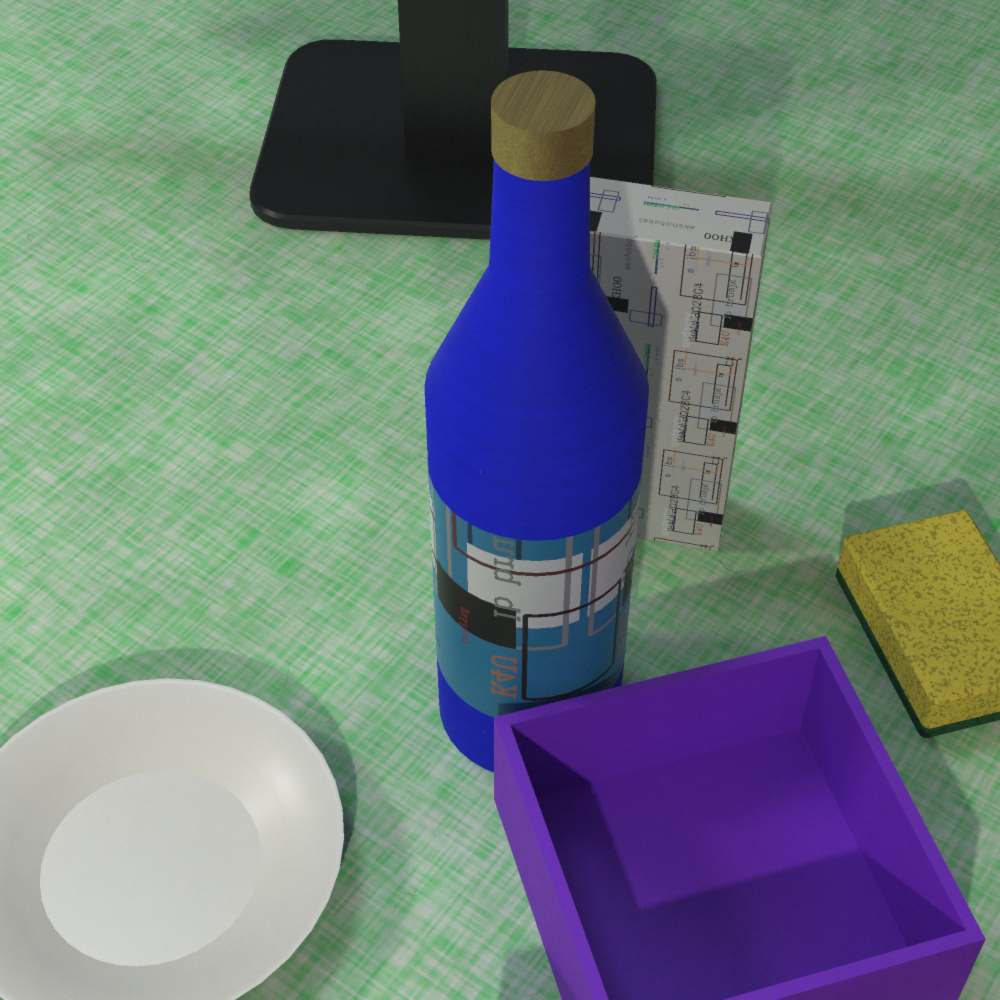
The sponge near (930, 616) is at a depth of 708 mm.
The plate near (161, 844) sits 663 mm from the camera.
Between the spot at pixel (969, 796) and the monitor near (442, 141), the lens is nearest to the spot at pixel (969, 796).
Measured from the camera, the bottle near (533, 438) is 544 mm away.
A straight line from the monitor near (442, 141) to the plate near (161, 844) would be 437 mm long.
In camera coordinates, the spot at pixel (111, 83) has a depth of 1007 mm.
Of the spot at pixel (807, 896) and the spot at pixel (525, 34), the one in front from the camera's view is the spot at pixel (807, 896).
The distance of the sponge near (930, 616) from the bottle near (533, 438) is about 245 mm.
